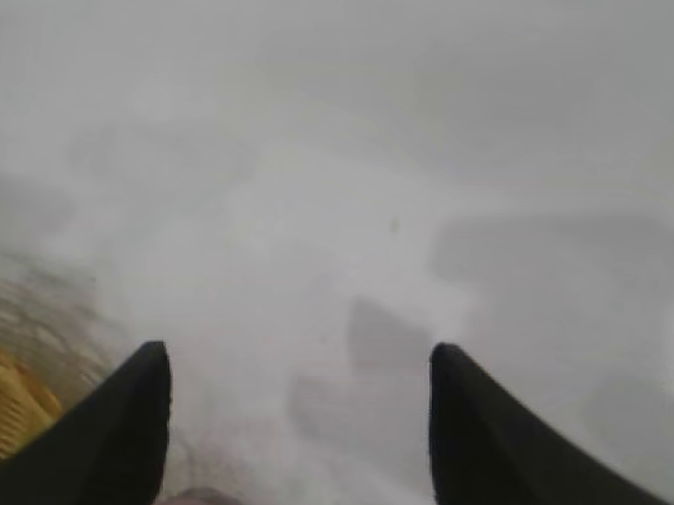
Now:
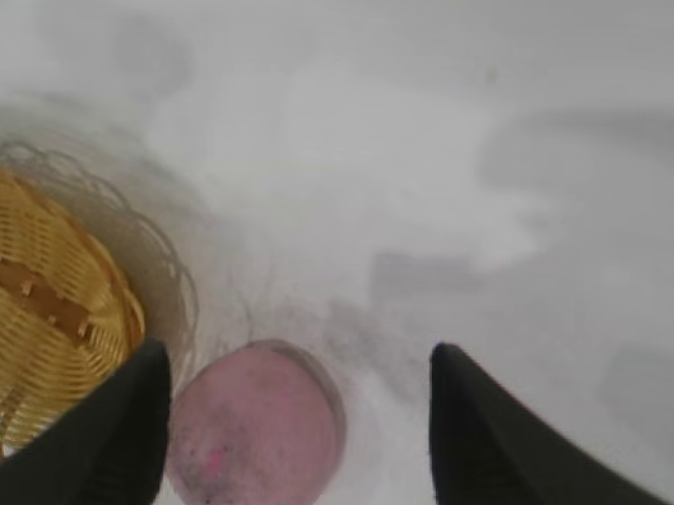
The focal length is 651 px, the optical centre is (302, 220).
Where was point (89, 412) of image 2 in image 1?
on the gripper
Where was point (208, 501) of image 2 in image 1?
out of view
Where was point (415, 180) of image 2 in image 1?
[336, 329]
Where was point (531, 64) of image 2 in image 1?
[430, 223]
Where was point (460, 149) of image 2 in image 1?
[374, 300]
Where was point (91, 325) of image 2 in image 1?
hidden
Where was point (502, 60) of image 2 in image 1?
[405, 220]
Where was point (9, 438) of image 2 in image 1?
out of view
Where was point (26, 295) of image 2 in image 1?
out of view
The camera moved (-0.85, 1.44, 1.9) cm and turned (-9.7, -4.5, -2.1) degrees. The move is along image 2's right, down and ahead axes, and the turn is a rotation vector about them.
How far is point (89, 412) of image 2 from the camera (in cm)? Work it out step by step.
In image 1: it moves with the camera, so can't triangulate
Depth ≈ 9.3 cm
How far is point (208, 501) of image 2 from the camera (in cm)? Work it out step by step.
In image 1: out of view, so can't triangulate
Depth ≈ 21.7 cm
